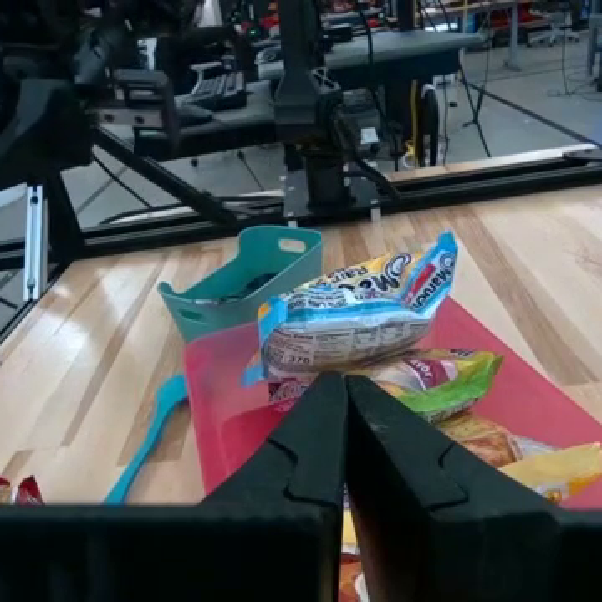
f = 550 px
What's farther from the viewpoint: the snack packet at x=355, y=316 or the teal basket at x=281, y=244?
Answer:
The teal basket
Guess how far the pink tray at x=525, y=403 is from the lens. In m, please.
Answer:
0.281 metres
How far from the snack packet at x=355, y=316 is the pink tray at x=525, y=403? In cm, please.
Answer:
9.9 centimetres
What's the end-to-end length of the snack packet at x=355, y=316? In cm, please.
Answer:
11.6 centimetres
